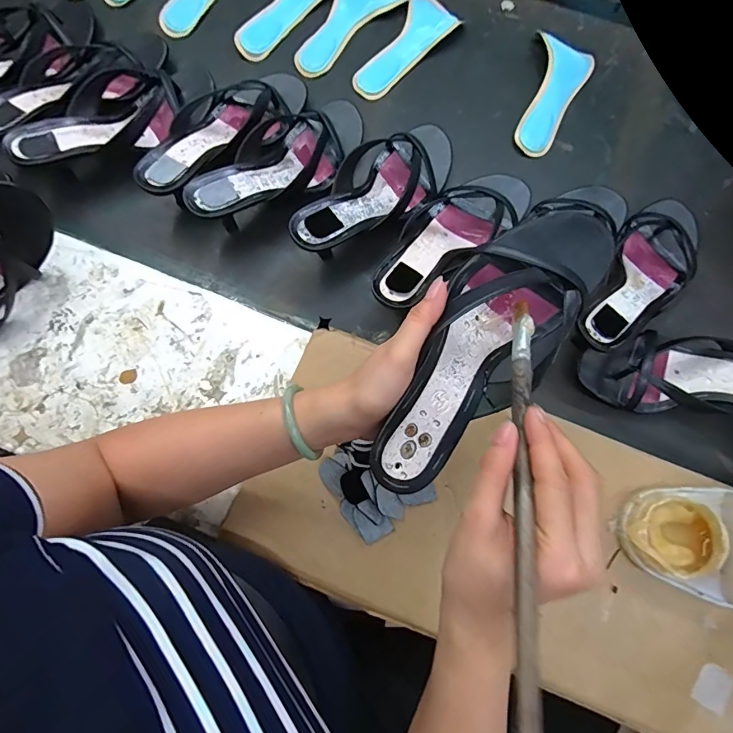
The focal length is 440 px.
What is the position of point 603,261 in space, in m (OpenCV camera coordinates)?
(0.189, -0.084, 0.352)

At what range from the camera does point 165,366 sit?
47.0 cm

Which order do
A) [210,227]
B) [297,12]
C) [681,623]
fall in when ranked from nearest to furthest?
[681,623]
[210,227]
[297,12]

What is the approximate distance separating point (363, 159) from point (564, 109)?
11.37 inches

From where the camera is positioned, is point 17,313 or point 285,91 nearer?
point 17,313

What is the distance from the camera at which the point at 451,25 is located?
2.005 ft

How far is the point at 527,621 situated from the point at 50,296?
1.778 feet

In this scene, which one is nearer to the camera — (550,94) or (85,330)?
(85,330)

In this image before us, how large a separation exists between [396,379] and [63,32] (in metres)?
0.685

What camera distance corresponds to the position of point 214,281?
0.520m

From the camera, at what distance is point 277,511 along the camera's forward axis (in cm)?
43.3

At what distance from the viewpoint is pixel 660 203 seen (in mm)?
547

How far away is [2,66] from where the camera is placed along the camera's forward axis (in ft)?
1.798

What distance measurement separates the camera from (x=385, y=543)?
435 mm

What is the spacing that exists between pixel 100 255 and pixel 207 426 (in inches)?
11.54

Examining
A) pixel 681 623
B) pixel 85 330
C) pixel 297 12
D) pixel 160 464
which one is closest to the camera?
pixel 160 464

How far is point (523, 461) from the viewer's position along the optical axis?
0.248 m

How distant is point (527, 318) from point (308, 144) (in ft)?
1.324

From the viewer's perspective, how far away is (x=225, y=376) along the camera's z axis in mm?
468

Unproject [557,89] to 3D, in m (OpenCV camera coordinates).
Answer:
(0.256, -0.372, 0.592)

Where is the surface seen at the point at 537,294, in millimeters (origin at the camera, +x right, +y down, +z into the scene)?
(138, -58, 356)

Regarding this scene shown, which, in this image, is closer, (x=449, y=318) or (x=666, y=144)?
(x=449, y=318)

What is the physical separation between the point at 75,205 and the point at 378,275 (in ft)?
1.295
